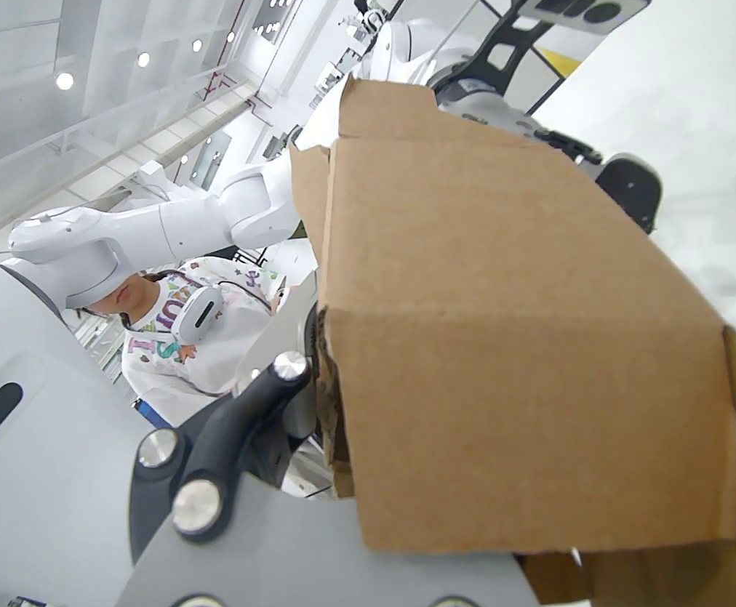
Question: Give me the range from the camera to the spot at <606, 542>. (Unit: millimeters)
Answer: 62 mm

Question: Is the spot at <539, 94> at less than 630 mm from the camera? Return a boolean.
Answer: false

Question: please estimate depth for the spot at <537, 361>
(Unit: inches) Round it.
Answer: 3 in

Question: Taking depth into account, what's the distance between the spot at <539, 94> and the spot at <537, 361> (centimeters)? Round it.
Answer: 138 cm

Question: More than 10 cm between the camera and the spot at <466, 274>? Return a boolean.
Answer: false

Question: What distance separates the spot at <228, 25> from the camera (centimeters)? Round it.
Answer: 542 cm

